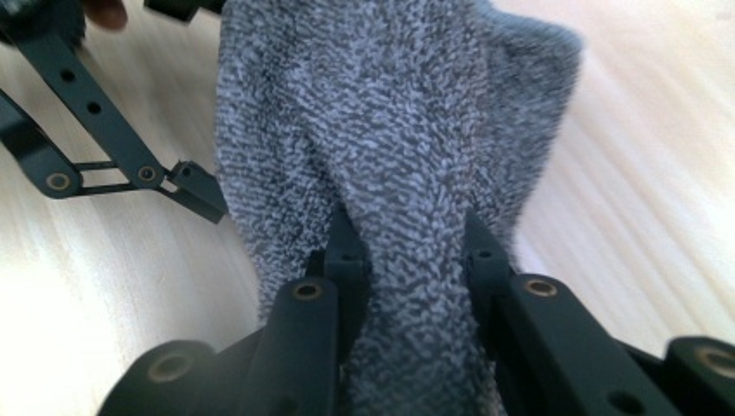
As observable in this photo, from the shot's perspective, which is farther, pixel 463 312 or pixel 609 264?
pixel 609 264

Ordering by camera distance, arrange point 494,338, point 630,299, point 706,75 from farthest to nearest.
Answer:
point 706,75 → point 630,299 → point 494,338

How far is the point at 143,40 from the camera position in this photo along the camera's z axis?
0.610 ft

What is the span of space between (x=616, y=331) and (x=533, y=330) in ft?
0.38

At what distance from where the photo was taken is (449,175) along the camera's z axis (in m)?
0.08

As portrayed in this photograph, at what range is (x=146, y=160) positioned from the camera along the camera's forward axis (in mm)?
122

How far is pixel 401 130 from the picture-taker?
3.31 inches

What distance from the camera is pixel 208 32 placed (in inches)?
7.32

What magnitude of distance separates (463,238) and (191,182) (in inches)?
3.85

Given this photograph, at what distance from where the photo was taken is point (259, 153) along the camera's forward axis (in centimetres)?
9.2

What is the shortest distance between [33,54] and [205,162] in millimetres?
70

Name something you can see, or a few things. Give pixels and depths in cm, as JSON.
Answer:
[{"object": "cloth", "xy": [390, 113], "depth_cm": 8.5}]

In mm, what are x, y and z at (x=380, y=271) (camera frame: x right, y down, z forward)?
(3, 14, 80)

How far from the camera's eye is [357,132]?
86 mm

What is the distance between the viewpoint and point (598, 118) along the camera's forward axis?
170 mm

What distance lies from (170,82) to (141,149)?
7.4 centimetres

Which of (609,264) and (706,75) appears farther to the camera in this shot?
(706,75)

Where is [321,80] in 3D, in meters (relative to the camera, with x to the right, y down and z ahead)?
(-0.011, -0.030, 0.090)
